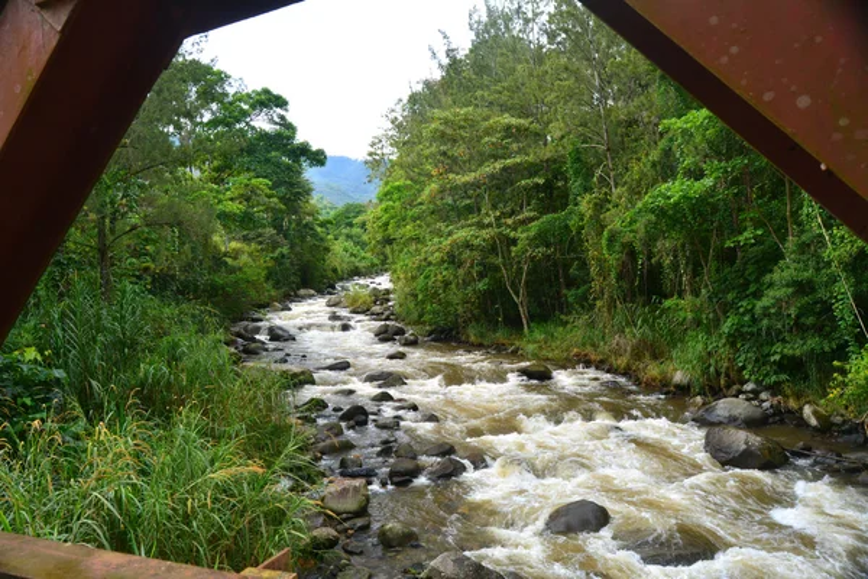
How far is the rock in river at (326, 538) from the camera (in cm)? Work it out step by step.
Opposite edges: (309, 537), (340, 537)
Physical size ~ 27.5 cm
Size in pixels = 340 - 309 = 31 px
Focal length ~ 550 px
Distance from the camera = focal length * physical size / size in pixels = 550 * 27.5 / 31 = 487.9 cm
